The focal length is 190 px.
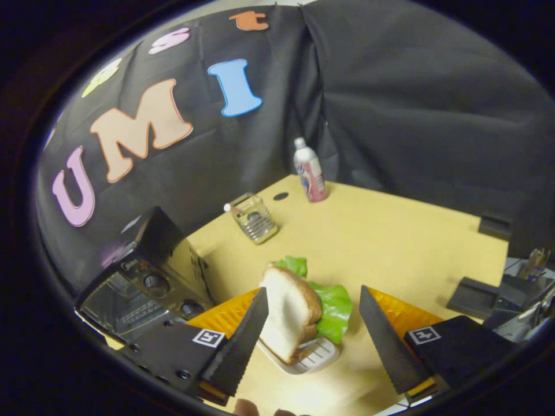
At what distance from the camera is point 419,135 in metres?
0.496

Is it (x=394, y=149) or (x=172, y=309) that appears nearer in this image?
(x=172, y=309)

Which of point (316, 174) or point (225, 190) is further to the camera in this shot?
point (225, 190)

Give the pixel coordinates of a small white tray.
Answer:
[313, 356]

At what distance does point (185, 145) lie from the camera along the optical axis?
58.2 centimetres

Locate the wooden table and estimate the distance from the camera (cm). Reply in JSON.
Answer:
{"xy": [393, 242], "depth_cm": 28.5}

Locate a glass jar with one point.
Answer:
[254,217]

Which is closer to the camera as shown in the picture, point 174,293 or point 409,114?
point 174,293

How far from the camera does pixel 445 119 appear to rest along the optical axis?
36.8cm

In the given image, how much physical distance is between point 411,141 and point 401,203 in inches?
15.60

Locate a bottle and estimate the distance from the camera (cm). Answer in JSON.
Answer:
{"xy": [310, 172], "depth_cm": 46.6}

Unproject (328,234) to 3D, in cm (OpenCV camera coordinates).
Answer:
(10.1, 6.1, 36.8)

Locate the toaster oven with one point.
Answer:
(142, 283)

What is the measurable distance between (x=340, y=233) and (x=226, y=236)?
31.5 centimetres

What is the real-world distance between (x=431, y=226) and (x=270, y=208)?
41.7 centimetres

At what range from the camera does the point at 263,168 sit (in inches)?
30.03

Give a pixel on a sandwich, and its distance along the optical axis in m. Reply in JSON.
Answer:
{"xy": [292, 312], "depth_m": 0.141}

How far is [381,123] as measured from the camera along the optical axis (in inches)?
24.40

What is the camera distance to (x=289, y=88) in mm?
687

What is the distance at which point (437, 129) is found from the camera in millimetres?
417

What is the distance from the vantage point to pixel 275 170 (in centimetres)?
79.5

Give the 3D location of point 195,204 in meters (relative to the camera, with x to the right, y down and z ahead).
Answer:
(-0.311, -0.019, 0.670)

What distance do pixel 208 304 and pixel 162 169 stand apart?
536 millimetres
